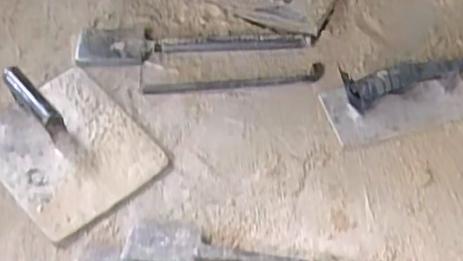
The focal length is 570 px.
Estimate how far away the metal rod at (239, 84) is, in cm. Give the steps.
Edge pixels: (146, 94), (323, 71)
Real size ≈ 23.2 cm
Apparent size = √((323 − 146)² + (94 − 71)²) = 178 px
Depth = focal length × real size / apparent size = 570 × 23.2 / 178 = 74.3 cm
